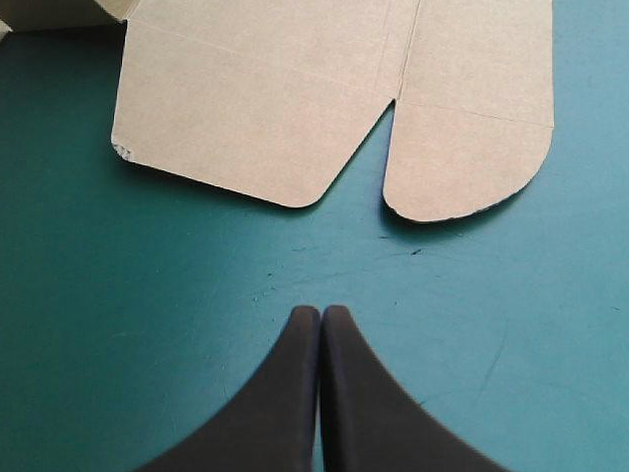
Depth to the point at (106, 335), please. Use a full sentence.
The distance between the lens and the point at (106, 335) is 24.8 centimeters.
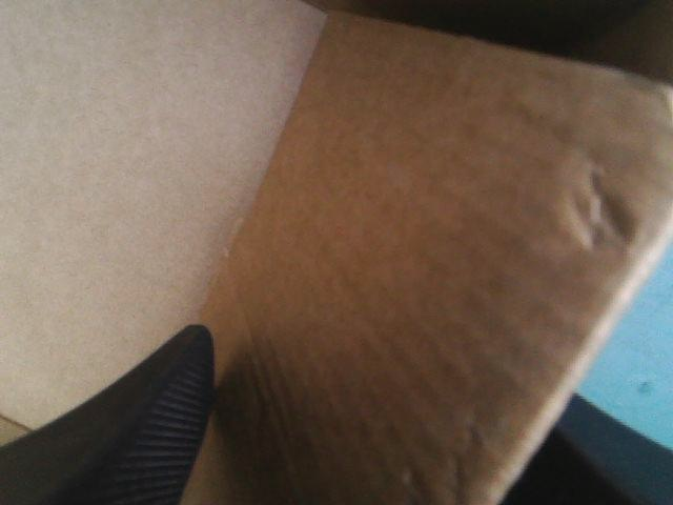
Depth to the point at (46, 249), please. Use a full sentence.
The distance between the lens and the point at (46, 249) is 17.5 centimeters.
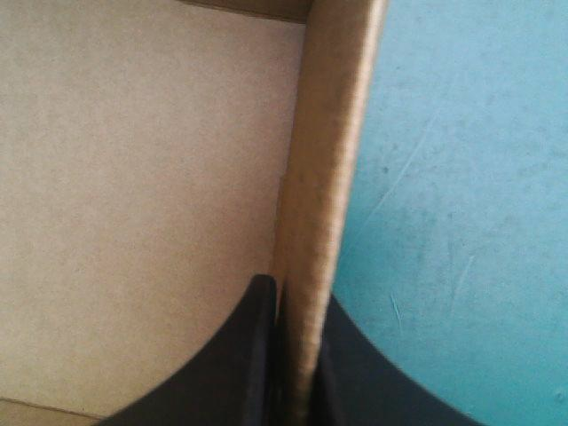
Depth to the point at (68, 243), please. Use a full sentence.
The distance between the lens and the point at (68, 243) is 17.7 centimeters.
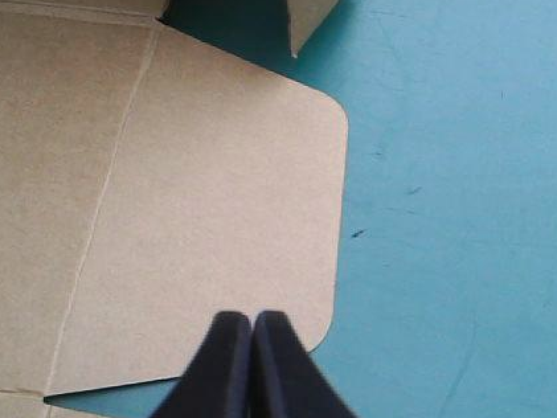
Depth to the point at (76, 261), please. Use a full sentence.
The distance between the lens and the point at (76, 261) is 25.7 centimeters.
